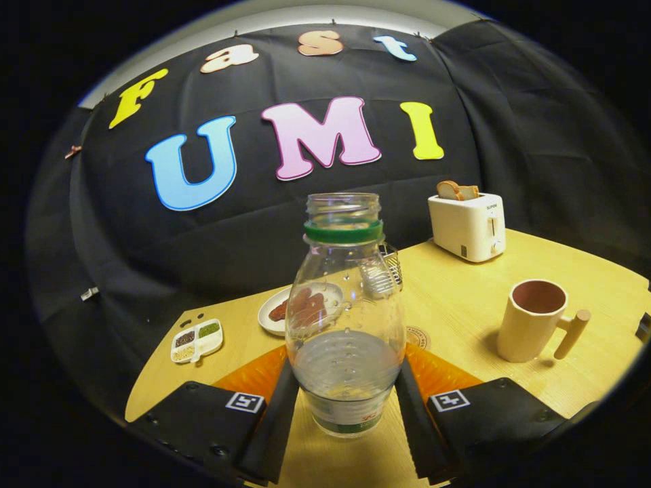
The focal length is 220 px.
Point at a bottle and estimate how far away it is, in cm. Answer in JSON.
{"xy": [344, 318], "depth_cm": 9.1}
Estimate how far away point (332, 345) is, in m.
0.09
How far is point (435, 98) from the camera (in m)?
0.74
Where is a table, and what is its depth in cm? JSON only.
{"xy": [473, 299], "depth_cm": 36.7}
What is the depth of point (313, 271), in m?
0.09
